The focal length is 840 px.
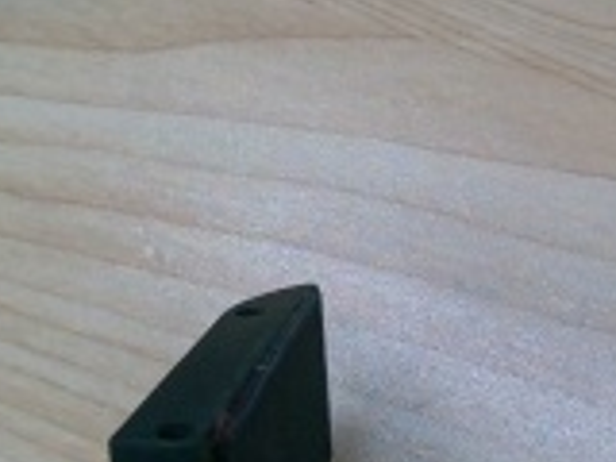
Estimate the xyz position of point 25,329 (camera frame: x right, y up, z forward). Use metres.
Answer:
(-0.038, -0.014, 0.126)

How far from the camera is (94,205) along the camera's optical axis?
0.136m

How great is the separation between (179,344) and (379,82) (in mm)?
53

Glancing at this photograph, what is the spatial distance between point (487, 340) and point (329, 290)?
0.024 metres

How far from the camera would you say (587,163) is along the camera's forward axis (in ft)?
0.402

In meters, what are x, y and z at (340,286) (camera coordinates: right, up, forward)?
(0.005, -0.008, 0.119)

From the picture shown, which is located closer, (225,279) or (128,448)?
(128,448)

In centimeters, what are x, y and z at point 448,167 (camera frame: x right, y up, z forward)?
(2.1, 1.0, 12.7)

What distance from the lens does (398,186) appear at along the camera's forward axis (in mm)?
127

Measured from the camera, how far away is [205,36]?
0.501ft

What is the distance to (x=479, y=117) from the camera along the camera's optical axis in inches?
5.18

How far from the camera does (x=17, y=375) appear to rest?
0.400 ft

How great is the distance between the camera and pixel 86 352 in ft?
0.400

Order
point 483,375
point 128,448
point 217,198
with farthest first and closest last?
1. point 217,198
2. point 483,375
3. point 128,448

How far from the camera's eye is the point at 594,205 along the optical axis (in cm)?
11.8

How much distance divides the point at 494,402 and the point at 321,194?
0.139 ft

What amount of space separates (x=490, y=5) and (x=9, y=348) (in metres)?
0.092

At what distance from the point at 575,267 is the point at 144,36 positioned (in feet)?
0.278

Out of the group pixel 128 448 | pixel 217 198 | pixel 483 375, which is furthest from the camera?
pixel 217 198

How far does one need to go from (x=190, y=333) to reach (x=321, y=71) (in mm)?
50

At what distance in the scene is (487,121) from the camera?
0.131m
